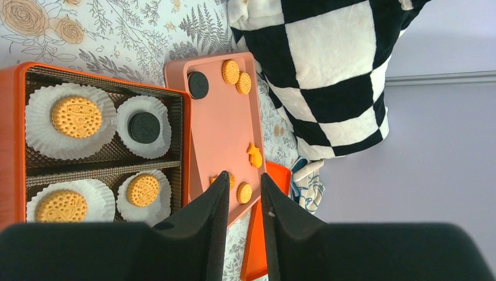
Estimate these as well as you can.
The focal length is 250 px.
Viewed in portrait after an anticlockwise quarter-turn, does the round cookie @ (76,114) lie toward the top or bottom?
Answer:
Bottom.
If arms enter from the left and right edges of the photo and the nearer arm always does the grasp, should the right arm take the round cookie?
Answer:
No.
